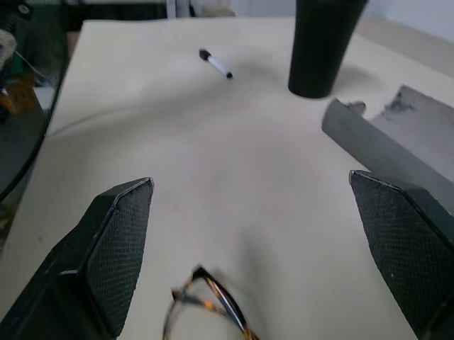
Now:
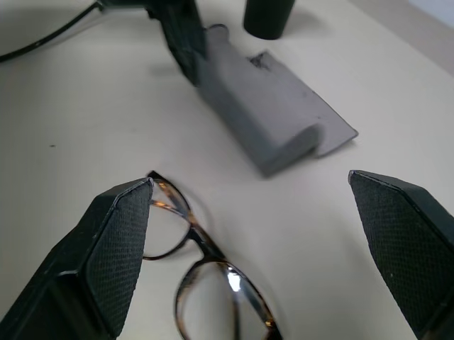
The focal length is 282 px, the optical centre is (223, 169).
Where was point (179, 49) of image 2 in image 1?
moved
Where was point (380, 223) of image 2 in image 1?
on the gripper
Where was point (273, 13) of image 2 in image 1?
[320, 73]
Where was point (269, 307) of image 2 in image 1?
out of view
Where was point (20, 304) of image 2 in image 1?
on the gripper
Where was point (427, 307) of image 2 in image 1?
on the gripper
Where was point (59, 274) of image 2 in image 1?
on the gripper
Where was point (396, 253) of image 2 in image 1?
on the gripper
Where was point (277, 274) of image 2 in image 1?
out of view
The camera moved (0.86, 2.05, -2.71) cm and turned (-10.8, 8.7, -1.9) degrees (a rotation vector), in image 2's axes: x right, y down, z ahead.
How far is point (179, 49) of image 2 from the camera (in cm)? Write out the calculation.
Match in image 1: it moved, so can't triangulate
Depth ≈ 23.2 cm
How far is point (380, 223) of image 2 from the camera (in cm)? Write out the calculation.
Match in image 1: it moves with the camera, so can't triangulate
Depth ≈ 8.3 cm
